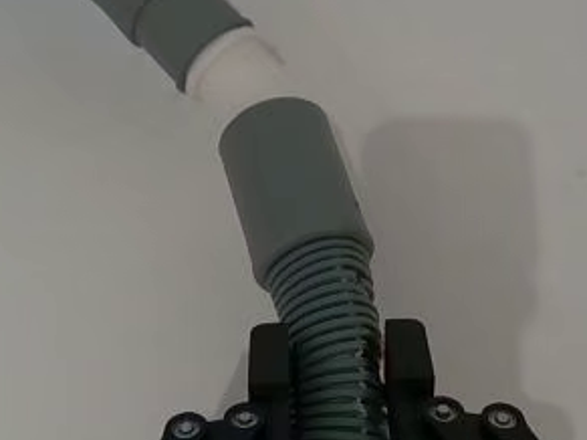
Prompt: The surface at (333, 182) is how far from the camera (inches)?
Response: around 7.0 inches

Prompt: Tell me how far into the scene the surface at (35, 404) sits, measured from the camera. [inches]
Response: around 7.4 inches

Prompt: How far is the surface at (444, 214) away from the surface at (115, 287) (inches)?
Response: around 3.3 inches

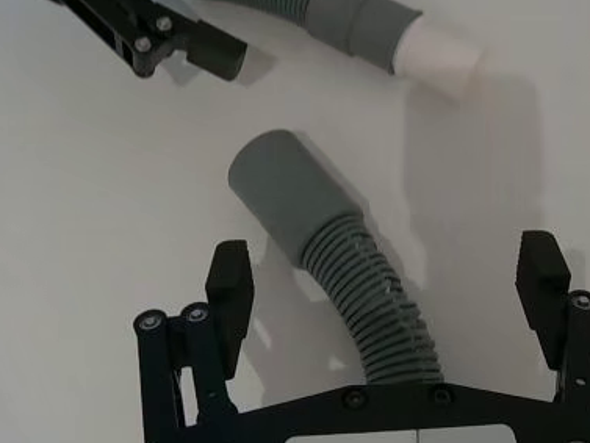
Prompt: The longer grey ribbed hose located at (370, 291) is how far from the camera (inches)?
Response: around 6.3 inches

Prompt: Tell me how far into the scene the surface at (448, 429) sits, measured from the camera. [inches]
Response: around 4.3 inches

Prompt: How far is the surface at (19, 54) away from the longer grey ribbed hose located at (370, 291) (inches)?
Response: around 7.2 inches

